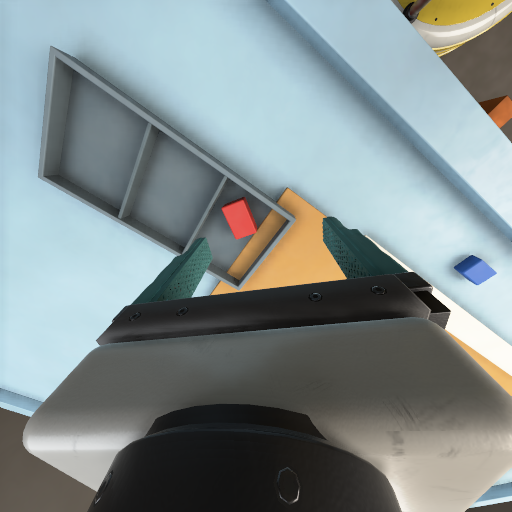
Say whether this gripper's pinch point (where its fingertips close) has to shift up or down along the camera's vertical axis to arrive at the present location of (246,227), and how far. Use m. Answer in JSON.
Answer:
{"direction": "up", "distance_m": 0.032}

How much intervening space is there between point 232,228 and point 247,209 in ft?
0.14

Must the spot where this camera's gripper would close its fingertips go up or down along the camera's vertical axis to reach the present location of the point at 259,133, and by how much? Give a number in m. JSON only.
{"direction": "up", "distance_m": 0.169}

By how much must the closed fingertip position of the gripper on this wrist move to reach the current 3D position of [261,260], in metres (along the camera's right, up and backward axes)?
(0.002, -0.024, -0.164)

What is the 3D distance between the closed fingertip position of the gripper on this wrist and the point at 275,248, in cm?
17.9

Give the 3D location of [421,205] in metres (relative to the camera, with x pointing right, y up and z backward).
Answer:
(0.279, 0.085, -0.322)

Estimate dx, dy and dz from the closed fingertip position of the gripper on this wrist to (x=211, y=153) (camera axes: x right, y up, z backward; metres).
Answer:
(-0.079, 0.147, -0.120)

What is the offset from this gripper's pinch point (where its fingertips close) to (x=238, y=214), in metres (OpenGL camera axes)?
(-0.036, 0.051, -0.126)

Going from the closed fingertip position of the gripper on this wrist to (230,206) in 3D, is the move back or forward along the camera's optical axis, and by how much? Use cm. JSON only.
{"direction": "forward", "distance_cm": 12.1}

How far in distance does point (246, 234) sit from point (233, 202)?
0.186 feet

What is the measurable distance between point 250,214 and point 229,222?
38 millimetres

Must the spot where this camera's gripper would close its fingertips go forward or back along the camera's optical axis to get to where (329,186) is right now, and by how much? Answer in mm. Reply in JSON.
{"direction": "forward", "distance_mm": 132}

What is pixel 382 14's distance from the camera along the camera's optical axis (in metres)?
0.21

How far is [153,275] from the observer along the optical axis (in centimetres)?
42.3

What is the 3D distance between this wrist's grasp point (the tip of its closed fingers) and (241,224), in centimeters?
14.2

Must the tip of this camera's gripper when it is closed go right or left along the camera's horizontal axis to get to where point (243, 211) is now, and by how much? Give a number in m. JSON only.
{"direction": "left", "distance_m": 0.028}

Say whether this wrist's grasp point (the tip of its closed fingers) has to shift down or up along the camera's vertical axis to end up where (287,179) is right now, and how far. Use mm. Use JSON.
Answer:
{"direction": "up", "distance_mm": 110}

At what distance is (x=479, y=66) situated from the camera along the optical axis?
772 mm

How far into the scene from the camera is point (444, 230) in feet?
1.11

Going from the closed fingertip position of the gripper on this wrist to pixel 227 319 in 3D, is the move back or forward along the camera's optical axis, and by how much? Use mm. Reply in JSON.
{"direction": "back", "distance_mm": 119}
